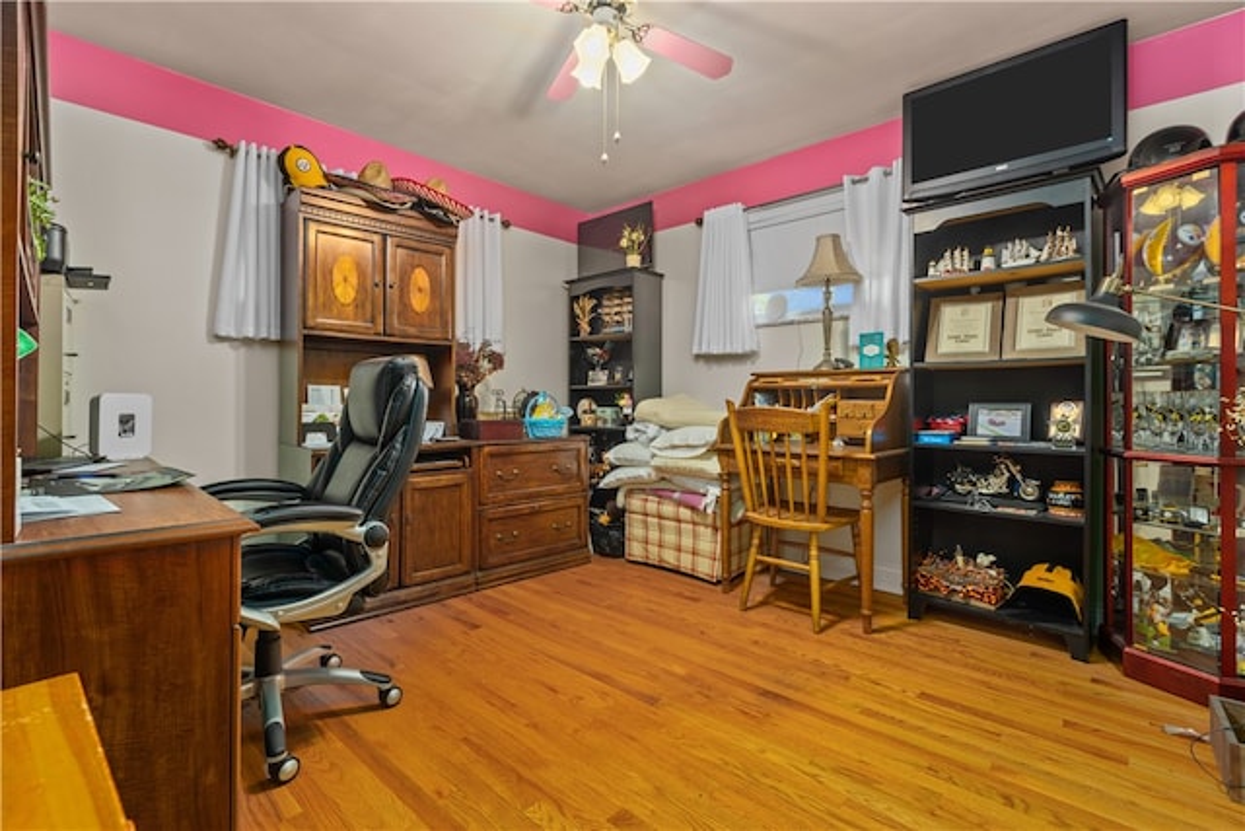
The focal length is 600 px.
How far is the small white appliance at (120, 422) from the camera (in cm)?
252.9
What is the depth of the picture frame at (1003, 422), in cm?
276.2
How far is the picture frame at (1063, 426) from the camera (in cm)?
254.7
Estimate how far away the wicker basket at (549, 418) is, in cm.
373.6
